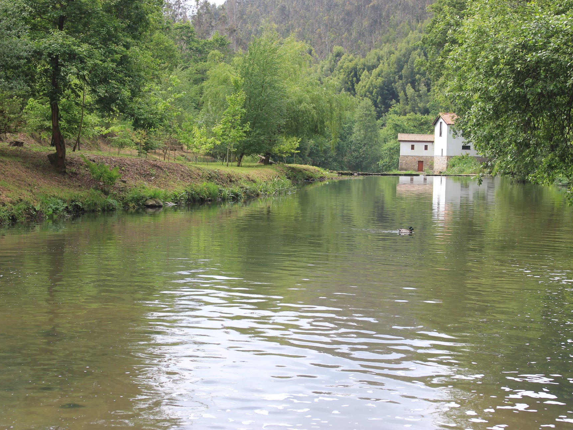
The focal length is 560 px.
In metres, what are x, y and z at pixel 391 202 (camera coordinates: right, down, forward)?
(5.86, -0.70, 31.27)

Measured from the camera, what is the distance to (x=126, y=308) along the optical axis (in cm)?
862

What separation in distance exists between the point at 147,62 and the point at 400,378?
26.2 metres

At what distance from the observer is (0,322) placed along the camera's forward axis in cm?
780

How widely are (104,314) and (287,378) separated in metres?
3.49

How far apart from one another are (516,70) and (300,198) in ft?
73.0

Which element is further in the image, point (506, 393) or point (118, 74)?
point (118, 74)

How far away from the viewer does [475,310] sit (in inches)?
346

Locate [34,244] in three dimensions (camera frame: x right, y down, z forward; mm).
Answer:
(-6555, 774, 14539)

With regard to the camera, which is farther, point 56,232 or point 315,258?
point 56,232

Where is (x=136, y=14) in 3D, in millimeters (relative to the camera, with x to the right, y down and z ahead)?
(-6747, -9048, 25148)

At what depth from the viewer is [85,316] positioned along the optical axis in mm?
8129

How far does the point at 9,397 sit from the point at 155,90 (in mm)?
32448

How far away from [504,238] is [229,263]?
30.0 ft

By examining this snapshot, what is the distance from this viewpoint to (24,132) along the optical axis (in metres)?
28.1

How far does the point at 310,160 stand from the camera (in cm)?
7600

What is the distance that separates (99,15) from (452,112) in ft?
114

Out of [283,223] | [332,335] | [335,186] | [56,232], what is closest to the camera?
[332,335]

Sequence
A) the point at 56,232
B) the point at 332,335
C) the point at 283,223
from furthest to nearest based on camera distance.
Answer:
the point at 283,223, the point at 56,232, the point at 332,335

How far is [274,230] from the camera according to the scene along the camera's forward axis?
60.5ft

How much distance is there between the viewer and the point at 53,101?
22.8 m

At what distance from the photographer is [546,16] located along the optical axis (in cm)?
1282

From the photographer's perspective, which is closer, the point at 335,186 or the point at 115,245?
the point at 115,245
